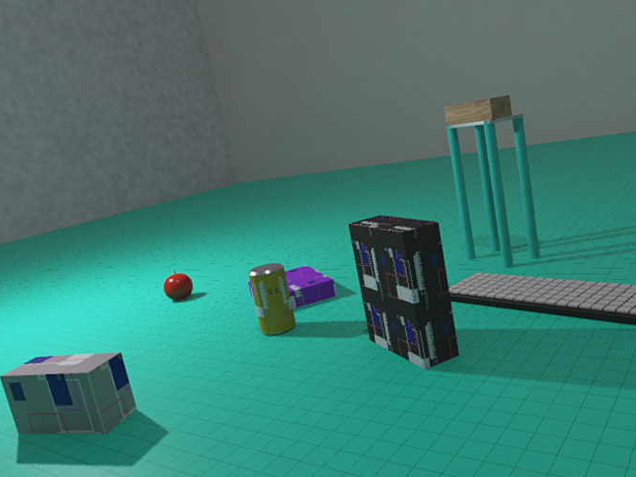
Is point <371, 316> nearer to the point the photo was taken from than point <467, 211>? Return a boolean.
Answer: True
Which one is more in the foreground, the can at <272, 298> or the keyboard at <589, 300>? Reply in plain English.
Answer: Pretty sure it's the keyboard.
Which sits further from the lens, point <530, 187> or point <32, 388>? Reply in plain English.
Answer: Point <530, 187> lies farther out.
